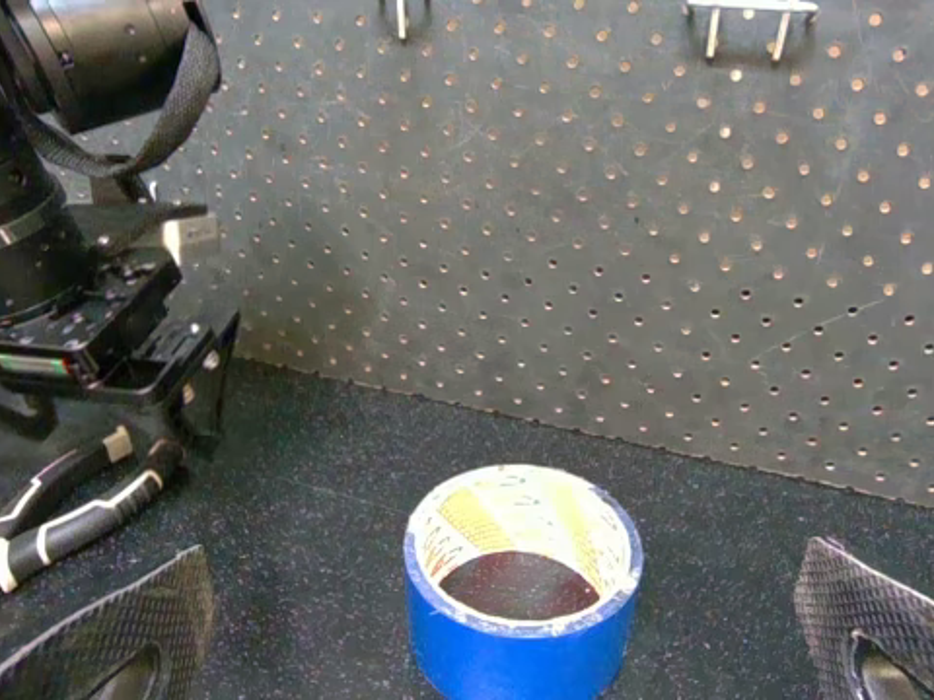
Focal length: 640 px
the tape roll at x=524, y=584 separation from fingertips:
207 mm
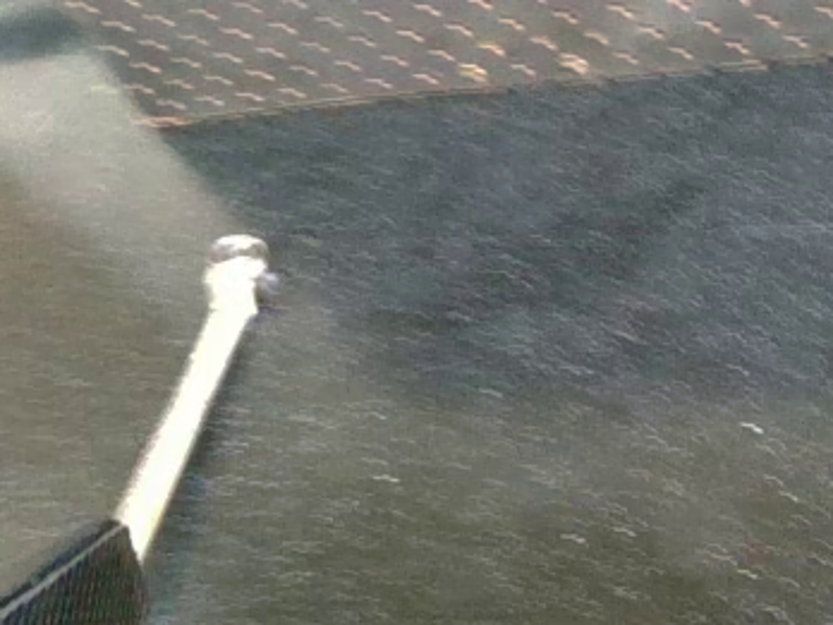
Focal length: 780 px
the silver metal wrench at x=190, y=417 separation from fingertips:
269 mm
